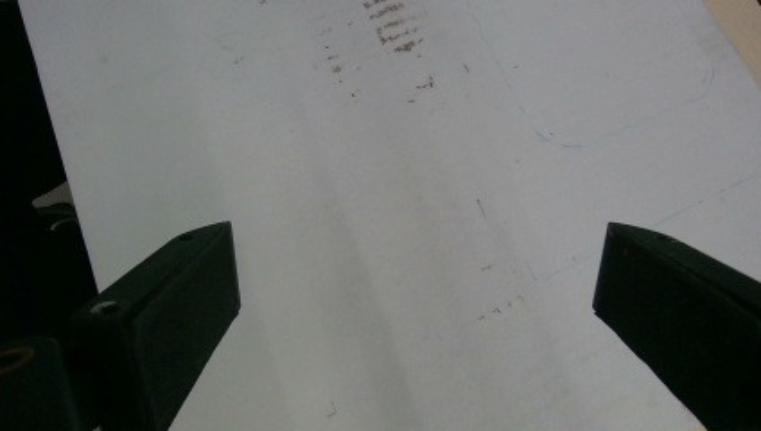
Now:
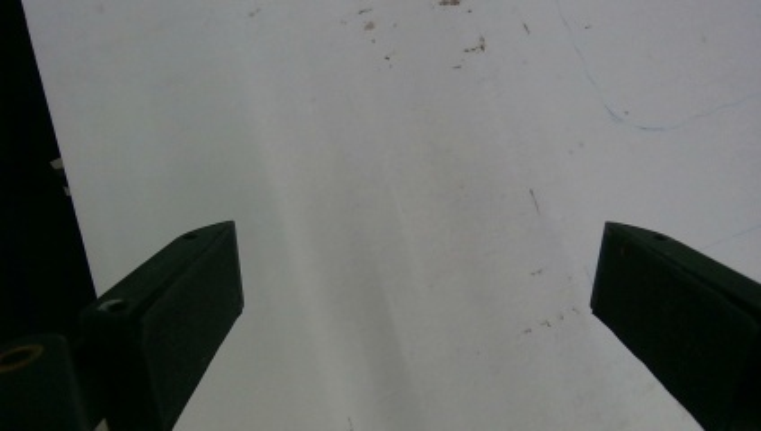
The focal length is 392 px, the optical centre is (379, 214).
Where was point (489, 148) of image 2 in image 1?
[441, 166]
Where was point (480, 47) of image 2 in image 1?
[429, 84]
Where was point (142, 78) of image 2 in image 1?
[141, 116]
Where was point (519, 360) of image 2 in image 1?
[476, 343]
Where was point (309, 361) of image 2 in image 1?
[295, 354]
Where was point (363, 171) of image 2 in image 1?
[336, 189]
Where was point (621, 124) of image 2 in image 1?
[548, 143]
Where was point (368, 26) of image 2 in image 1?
[336, 69]
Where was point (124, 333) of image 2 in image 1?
on the gripper
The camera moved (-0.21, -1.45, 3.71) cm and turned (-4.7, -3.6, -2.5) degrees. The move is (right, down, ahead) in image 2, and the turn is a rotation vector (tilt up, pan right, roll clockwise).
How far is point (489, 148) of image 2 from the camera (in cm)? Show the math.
Same point in image 1: (441, 166)
Lens distortion: small
Corrected for the turn = (441, 166) rotated by (4.7, 3.6, 2.5) degrees = (470, 136)
Parallax in x = 470 − 489 = -19 px
Pixels from centre = 470 − 379 = 91 px
Depth = (focal length × move right − pixels from centre × move ahead) ÷ parallax = (392 × (-0.21) − 91 × 3.71) ÷ (-19) = (-82.32 − 337.61) ÷ (-19) = -419.93 ÷ (-19) = 22.1 cm
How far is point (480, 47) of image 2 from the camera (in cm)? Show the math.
Same point in image 1: (429, 84)
Lens distortion: small
Corrected for the turn = (429, 84) rotated by (4.7, 3.6, 2.5) degrees = (463, 49)
Parallax in x = 463 − 480 = -17 px
Pixels from centre = 463 − 379 = 84 px
Depth = (focal length × move right − pixels from centre × move ahead) ÷ parallax = (392 × (-0.21) − 84 × 3.71) ÷ (-17) = (-82.32 − 311.64) ÷ (-17) = -393.96 ÷ (-17) = 23.2 cm
